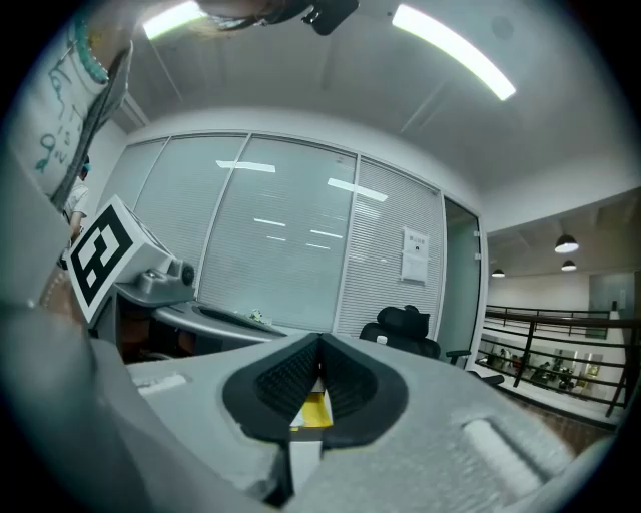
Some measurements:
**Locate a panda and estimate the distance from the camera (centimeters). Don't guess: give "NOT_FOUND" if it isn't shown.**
NOT_FOUND

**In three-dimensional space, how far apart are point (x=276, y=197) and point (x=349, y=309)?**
109.2 cm

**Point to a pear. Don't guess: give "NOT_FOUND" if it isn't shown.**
NOT_FOUND

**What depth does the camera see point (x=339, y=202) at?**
126.8 cm

